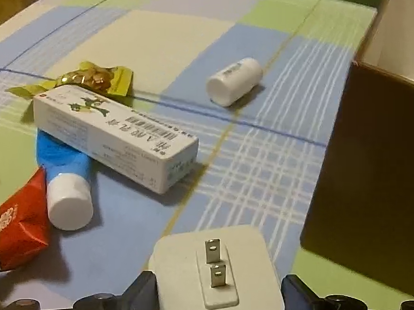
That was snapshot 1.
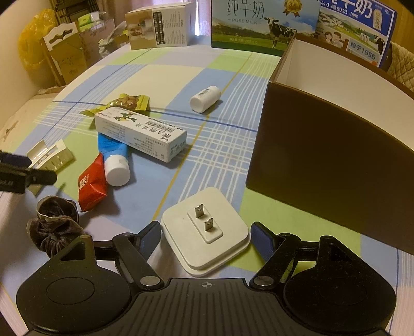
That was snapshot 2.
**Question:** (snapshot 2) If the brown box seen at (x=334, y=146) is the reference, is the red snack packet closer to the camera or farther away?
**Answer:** farther

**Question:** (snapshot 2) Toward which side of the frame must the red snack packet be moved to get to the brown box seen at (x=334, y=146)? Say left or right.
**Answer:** right

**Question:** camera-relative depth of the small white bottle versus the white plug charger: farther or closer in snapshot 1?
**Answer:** farther

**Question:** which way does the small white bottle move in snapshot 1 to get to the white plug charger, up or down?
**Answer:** down

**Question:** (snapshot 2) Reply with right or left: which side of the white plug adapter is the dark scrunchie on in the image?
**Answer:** left

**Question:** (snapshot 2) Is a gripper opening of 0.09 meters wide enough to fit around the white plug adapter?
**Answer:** yes

